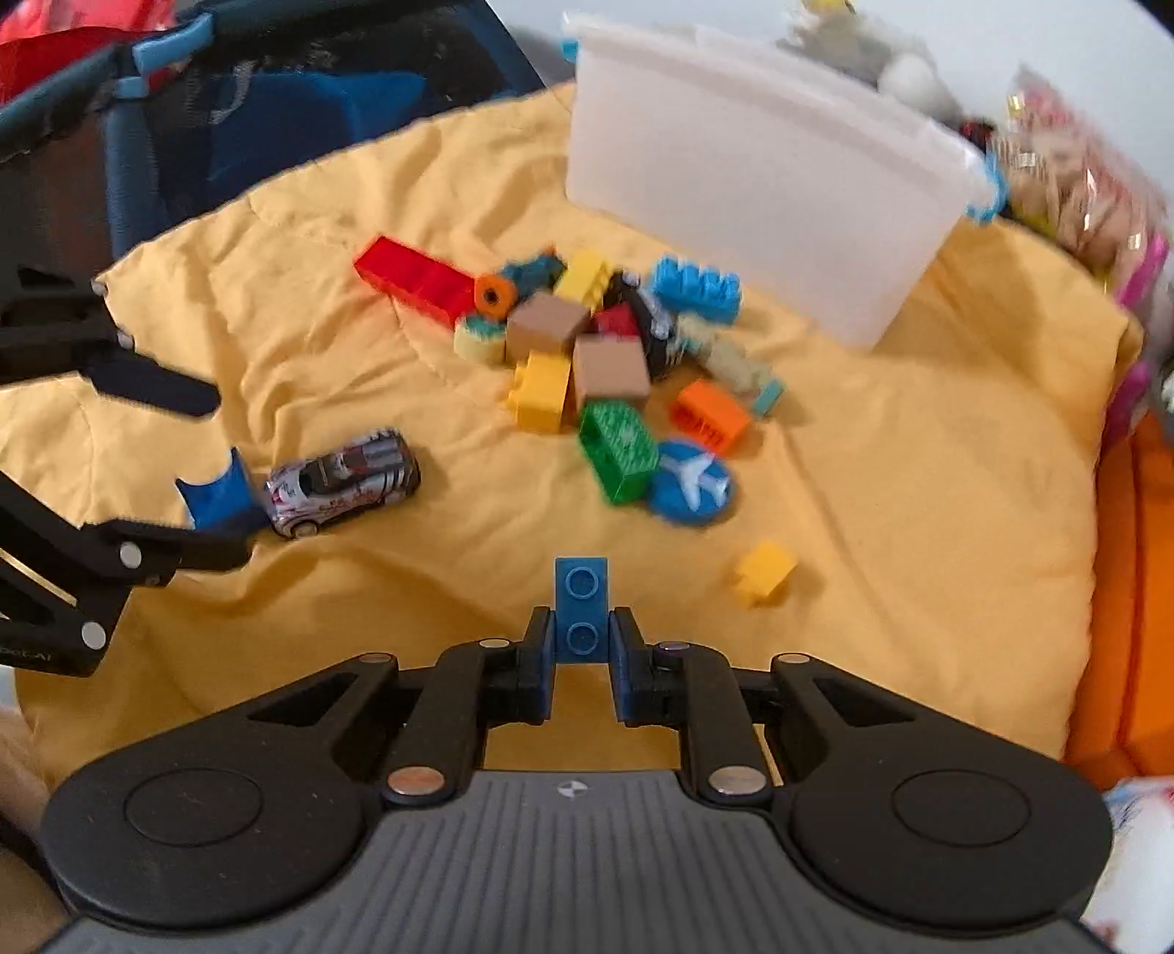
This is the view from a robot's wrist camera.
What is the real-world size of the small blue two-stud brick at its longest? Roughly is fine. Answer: 26 mm end to end.
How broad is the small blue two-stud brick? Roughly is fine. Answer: About 14 mm across.
